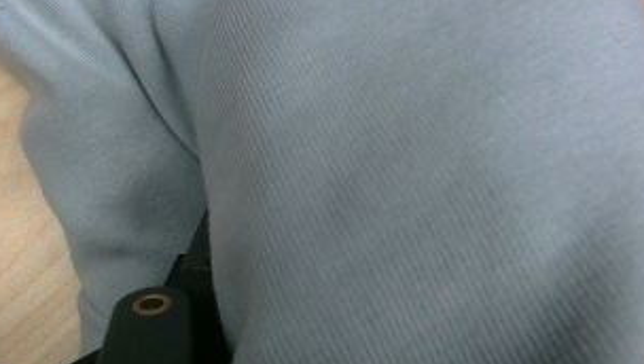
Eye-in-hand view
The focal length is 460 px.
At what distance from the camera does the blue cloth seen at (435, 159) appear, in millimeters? About 66 mm.
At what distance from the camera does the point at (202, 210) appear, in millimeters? About 105 mm.
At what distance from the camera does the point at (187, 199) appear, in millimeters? About 104 mm.
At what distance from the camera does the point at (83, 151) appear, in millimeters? About 98 mm.
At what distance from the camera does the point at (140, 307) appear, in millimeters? About 74 mm.
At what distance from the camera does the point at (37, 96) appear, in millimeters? About 99 mm.
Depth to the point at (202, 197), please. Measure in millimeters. About 105 mm from the camera.
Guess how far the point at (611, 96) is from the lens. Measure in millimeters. Approximately 68 mm.
